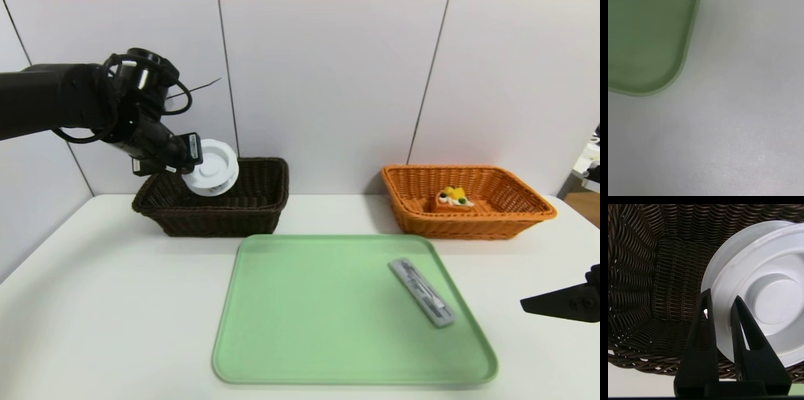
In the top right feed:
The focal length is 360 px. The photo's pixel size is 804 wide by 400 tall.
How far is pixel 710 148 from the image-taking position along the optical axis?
28.2cm

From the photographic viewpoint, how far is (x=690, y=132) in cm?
28.0

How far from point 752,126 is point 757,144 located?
0.048 ft

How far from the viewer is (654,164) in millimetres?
281

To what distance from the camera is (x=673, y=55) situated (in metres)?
0.272

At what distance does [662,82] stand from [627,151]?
2.46 inches

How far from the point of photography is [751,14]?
0.899 ft

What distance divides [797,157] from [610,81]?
0.159 metres

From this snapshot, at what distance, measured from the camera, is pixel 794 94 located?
28.2 cm

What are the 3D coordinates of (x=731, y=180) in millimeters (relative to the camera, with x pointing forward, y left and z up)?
(286, -19, -66)

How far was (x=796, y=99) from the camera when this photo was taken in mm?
283

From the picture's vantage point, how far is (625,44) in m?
0.269

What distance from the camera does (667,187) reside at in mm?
283

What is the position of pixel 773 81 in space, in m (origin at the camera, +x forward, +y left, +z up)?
(0.280, -0.051, 0.013)

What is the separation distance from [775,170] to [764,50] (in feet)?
0.311

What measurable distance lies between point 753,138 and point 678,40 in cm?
9.6

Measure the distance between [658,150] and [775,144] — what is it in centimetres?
9.2

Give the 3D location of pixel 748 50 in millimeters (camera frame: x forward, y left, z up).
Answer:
(277, -31, 36)
